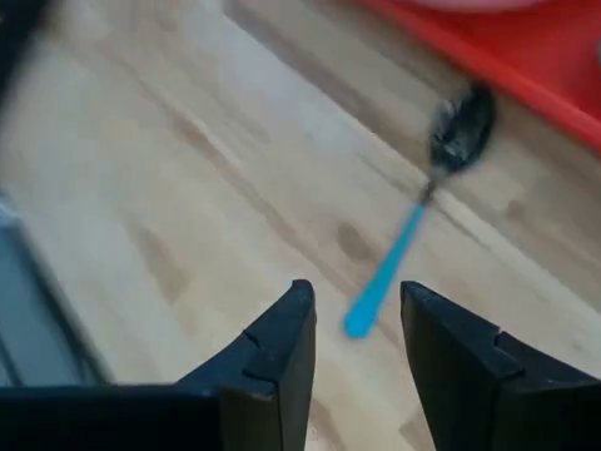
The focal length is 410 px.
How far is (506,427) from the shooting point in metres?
0.06

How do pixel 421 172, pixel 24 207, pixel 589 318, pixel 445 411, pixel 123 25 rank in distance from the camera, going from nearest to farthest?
pixel 445 411
pixel 589 318
pixel 421 172
pixel 123 25
pixel 24 207

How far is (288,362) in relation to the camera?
2.59 inches

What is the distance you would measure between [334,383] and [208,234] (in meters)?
0.16

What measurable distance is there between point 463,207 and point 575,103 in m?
0.08

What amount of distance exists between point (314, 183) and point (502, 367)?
24.5 cm

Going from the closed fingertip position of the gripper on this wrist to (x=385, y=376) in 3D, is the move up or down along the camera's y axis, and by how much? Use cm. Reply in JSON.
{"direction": "down", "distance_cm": 7.9}

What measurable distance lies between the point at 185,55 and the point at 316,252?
22.3 cm

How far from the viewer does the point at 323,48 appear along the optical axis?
11.96 inches

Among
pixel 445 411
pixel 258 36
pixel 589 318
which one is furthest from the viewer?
pixel 258 36

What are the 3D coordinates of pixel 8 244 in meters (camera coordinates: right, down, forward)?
(-0.343, 0.023, 0.495)

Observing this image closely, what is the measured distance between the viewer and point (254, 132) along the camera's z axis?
0.33 meters

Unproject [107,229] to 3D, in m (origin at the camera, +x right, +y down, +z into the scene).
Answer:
(-0.189, 0.004, 0.408)

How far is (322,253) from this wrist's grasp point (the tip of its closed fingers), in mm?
182

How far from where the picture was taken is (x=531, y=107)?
0.21 metres

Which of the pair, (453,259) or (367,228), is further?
(367,228)

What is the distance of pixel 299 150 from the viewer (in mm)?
307

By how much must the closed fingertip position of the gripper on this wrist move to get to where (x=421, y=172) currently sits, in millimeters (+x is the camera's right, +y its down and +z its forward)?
(61, -54, 151)

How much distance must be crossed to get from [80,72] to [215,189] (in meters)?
0.24

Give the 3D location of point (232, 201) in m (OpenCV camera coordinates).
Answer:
(-0.055, -0.020, 0.335)

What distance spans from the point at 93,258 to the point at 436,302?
1.324 feet

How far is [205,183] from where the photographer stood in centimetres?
35.0

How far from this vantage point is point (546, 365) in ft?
0.20

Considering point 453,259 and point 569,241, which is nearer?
point 569,241

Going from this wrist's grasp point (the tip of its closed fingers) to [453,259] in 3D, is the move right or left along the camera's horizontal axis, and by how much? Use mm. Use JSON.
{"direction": "right", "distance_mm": 77}

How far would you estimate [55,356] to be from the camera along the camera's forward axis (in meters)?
0.43
